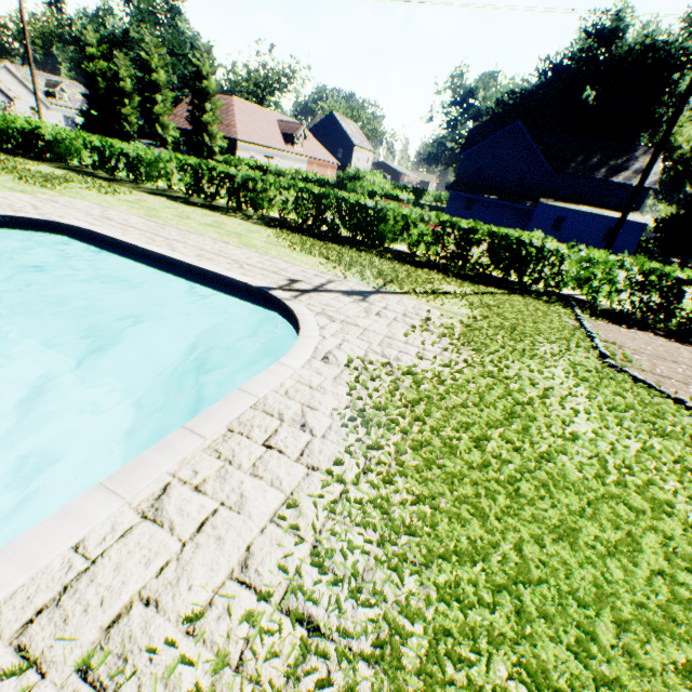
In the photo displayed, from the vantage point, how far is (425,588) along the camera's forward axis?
2.52m

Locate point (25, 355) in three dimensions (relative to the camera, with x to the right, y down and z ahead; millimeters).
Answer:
(-8013, 230, 8648)

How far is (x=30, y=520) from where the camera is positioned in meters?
5.09

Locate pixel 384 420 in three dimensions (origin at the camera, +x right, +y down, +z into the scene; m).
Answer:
(0.47, 0.90, 4.20)

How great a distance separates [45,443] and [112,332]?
4.63 meters

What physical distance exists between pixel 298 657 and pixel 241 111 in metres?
49.2

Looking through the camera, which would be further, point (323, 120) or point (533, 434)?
point (323, 120)

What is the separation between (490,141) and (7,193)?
4540 centimetres

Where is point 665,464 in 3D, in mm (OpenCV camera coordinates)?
(4087, 1514, 4426)

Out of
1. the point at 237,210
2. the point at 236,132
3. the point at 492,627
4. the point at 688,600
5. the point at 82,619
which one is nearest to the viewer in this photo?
the point at 82,619

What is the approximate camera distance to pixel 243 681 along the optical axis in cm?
185

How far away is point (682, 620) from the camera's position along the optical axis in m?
2.62

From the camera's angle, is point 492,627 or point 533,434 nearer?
point 492,627

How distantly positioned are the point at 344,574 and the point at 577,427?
13.4 ft

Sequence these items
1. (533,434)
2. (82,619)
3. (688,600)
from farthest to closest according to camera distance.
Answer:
(533,434) → (688,600) → (82,619)

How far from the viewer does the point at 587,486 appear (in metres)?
3.80

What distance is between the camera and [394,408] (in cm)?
439

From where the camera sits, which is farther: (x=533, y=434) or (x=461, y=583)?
(x=533, y=434)

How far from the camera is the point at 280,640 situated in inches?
82.4

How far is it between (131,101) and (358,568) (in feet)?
167

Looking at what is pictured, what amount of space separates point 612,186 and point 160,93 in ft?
162

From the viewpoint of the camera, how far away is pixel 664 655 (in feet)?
7.95

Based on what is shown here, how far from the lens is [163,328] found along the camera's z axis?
364 inches
